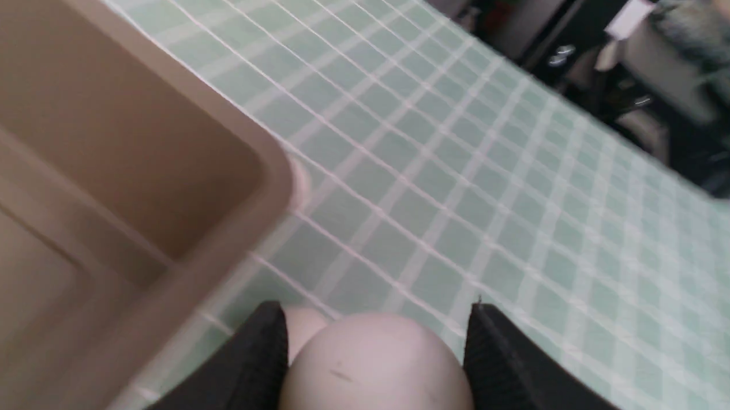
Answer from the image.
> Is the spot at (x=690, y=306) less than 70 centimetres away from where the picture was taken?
Yes.
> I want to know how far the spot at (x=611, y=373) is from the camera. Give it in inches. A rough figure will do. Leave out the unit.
15
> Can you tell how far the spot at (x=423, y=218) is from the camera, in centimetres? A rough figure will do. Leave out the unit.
40
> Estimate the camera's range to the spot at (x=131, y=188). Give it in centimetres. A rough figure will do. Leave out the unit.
27
